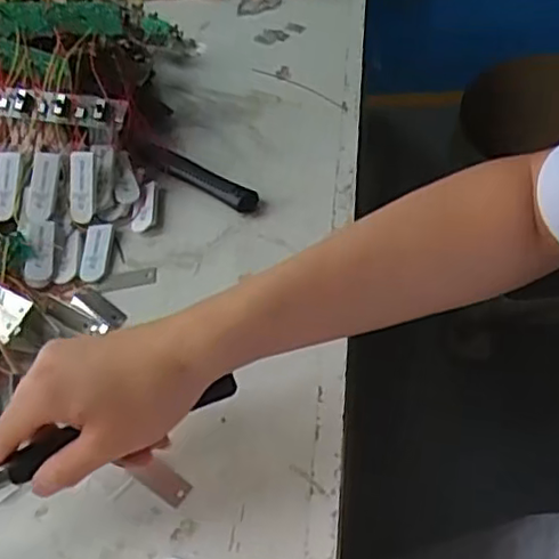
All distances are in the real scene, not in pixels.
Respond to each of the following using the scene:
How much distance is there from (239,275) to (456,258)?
19.4 centimetres

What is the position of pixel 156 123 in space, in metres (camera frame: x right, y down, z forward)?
(-0.114, -0.146, 0.667)

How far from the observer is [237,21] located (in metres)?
0.812

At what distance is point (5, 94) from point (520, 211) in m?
0.443

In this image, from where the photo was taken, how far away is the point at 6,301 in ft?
1.732

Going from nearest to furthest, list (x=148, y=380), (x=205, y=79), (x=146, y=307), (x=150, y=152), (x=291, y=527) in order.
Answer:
(x=148, y=380), (x=291, y=527), (x=146, y=307), (x=150, y=152), (x=205, y=79)

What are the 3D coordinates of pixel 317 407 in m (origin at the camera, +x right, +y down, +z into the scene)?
(0.025, 0.082, 0.450)

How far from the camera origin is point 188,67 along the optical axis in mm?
757

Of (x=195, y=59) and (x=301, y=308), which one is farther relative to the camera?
(x=195, y=59)

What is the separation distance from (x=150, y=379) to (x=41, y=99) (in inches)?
13.23

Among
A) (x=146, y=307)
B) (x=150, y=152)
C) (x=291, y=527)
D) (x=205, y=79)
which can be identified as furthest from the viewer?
(x=205, y=79)

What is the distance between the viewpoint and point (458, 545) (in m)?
0.604

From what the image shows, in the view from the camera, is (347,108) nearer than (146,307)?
No

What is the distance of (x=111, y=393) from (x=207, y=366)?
5.0cm

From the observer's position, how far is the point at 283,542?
0.399 meters

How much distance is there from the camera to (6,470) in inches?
15.66

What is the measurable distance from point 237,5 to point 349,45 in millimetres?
162

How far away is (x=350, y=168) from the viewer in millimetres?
598

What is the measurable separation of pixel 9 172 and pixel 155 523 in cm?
32.6

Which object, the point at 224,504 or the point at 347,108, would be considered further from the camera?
the point at 347,108

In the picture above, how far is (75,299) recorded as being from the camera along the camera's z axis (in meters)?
0.542

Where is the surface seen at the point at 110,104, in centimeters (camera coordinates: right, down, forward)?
(-13.9, -14.4, 58.8)

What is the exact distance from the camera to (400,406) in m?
0.775
